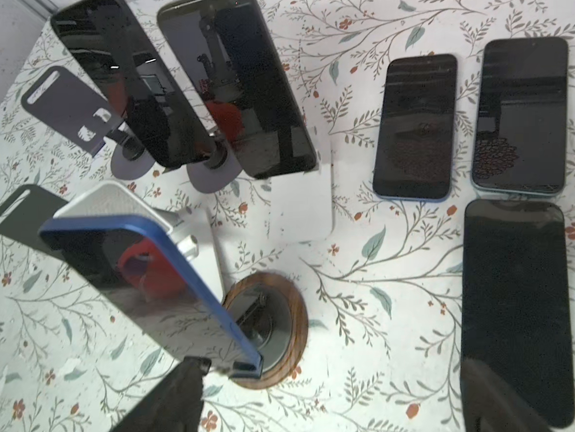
What depth would a depth sensor at the camera report for point x=176, y=421? Tell me briefly.
The distance between the lens and point x=176, y=421 is 0.088 m.
camera to point x=308, y=121 longer than camera to point x=376, y=156? Answer yes or no.
yes
Which is nearest the camera out of point x=365, y=17 and point x=418, y=193? Tell me briefly.
Out of point x=365, y=17 and point x=418, y=193, closest to the camera is point x=418, y=193.
what depth is point x=47, y=339 at
Tell me briefly.
Seen from the camera, point x=47, y=339 lies at a depth of 0.433 m.
Point x=300, y=237 is how far from the camera? Tell me briefly.
Relative to the camera, point x=300, y=237 sits at a depth of 0.324 m.
How far off is point x=47, y=339 from point x=365, y=17? Tell me briefly.
Point x=365, y=17 and point x=47, y=339 sit about 0.515 m from each other.
Tell me how far it is between point x=300, y=237 and point x=418, y=193. Tell me briefly.
From point x=300, y=237 to point x=418, y=193 it is 0.118 m.
